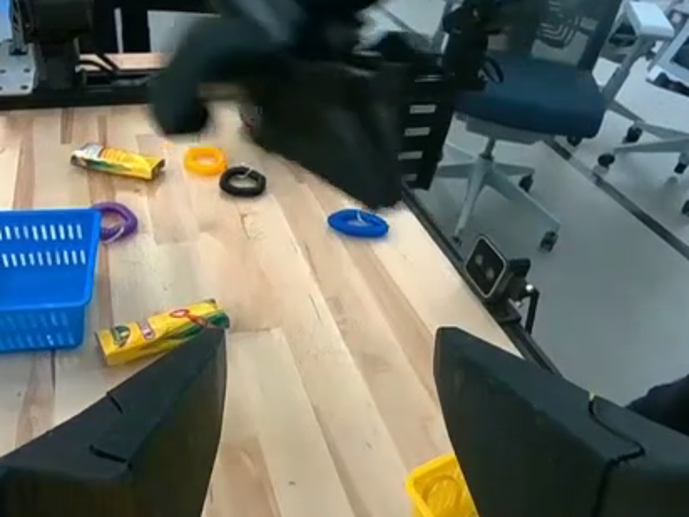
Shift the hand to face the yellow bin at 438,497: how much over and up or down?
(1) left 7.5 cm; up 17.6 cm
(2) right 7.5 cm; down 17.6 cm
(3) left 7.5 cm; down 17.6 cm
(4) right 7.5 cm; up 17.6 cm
(2) right 7.5 cm; down 17.6 cm
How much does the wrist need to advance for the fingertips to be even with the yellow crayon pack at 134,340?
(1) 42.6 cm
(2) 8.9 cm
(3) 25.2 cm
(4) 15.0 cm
(3) 25.2 cm
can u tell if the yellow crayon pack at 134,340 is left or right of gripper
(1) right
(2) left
(2) left
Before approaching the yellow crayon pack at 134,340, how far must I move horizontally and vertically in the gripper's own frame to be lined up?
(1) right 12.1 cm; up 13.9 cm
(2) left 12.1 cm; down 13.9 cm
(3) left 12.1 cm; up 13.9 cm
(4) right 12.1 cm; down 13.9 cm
(2) left 12.1 cm; down 13.9 cm
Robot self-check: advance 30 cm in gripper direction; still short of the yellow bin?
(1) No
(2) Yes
(1) No
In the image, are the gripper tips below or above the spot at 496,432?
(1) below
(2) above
(2) above
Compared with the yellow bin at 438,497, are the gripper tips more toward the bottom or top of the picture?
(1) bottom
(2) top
(2) top
